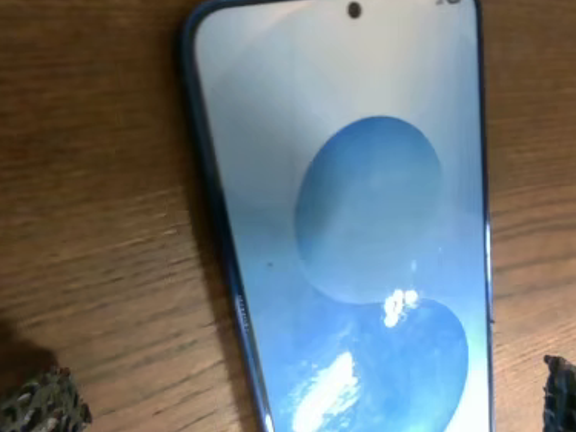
Up-down offset from the TCP line to the phone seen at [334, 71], per the wrist camera? -> up: 5.4cm
What lateral offset do the fingertips have to make up to be aligned with the phone? -> right: 0.5cm
How far in front of the tool tip does the phone sit along the gripper's axis, ignoring sideways offset? -> 3.7cm
